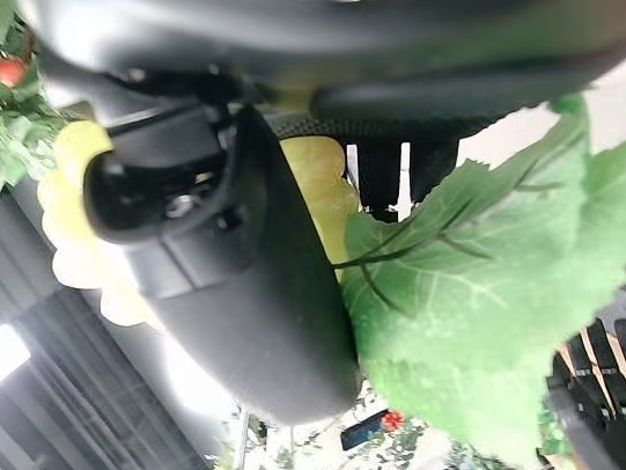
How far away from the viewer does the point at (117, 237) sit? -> It's about 54 mm away.
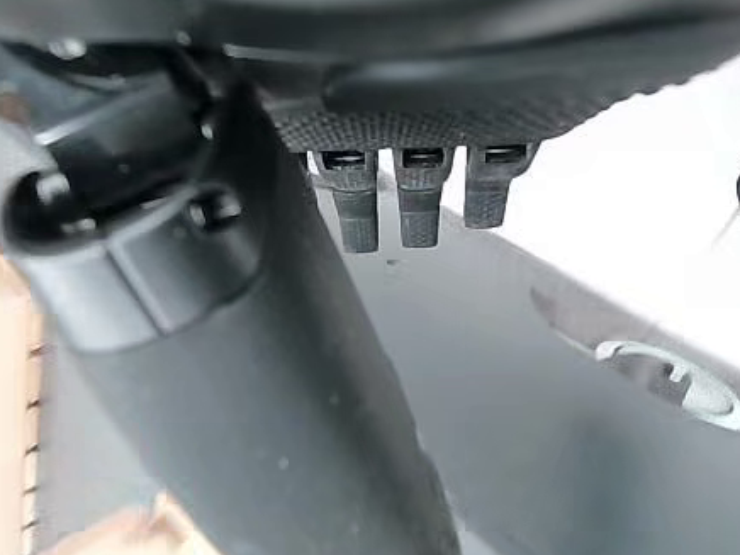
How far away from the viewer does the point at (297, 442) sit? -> It's about 66 mm away.
